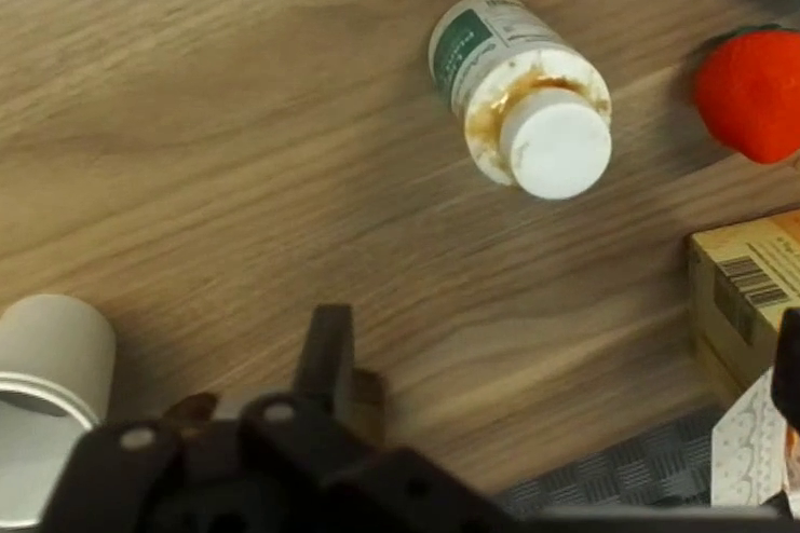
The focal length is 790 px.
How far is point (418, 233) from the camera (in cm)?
31.4
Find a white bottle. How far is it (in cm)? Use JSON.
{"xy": [523, 89], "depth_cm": 20.9}
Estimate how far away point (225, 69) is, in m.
0.275
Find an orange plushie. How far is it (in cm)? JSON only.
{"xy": [767, 78], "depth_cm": 26.0}
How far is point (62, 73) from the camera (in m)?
0.269
